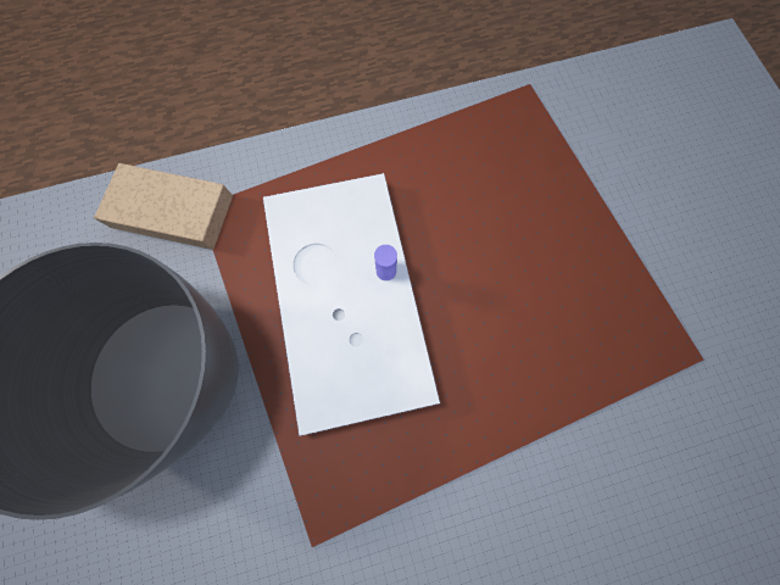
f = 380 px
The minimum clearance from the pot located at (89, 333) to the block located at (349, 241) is 1.6 inches.
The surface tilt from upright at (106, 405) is 90°.
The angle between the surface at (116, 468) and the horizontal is 76°.
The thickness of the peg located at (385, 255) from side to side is 0.7 inches.
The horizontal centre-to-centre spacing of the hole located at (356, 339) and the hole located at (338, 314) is 1.1 inches.
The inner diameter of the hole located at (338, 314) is 0.4 inches.
